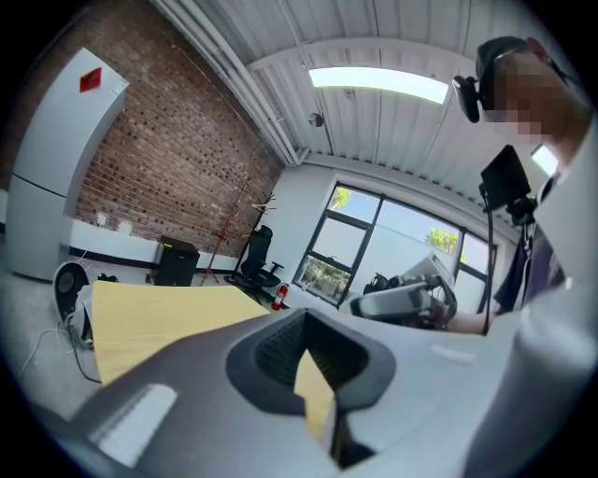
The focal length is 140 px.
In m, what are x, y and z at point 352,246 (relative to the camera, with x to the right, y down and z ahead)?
(0.838, 0.137, 2.284)

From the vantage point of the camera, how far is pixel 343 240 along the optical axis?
7.726 ft

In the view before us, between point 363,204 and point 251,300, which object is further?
point 363,204

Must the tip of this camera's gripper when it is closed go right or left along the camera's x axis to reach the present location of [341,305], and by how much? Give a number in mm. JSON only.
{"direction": "right", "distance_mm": 585}

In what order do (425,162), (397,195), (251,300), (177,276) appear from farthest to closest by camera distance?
(397,195), (425,162), (177,276), (251,300)

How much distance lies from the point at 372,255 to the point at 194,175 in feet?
9.206

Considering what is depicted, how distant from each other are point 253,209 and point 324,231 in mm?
1360

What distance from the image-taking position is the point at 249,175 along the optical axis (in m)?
2.133

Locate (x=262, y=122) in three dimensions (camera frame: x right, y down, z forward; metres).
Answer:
(-0.608, -1.729, 1.720)

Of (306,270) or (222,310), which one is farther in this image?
(306,270)

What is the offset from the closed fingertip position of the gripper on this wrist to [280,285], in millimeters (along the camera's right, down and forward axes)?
(-344, 676, 1975)

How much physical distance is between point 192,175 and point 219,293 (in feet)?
5.449

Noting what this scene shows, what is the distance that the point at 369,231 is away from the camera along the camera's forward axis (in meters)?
2.232

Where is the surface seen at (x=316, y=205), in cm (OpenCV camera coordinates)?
(23.6, -55.8, 240.5)

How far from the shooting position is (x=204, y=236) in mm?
1819

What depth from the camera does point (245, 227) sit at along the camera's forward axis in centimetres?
245.2

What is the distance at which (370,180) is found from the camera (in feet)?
7.091

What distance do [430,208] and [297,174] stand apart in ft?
8.213

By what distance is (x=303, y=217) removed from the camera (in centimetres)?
242.6

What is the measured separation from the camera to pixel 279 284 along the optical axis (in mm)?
2216

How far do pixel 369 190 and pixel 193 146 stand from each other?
2.788 metres

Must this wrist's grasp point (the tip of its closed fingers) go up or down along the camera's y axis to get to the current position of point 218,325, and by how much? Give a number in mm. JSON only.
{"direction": "down", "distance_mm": 217}

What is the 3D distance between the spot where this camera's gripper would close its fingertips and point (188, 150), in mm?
2055

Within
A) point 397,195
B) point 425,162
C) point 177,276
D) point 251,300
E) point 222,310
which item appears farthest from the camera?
point 397,195

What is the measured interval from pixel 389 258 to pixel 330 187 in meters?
1.582

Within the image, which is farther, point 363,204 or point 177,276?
point 363,204

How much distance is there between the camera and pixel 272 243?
2.471 meters
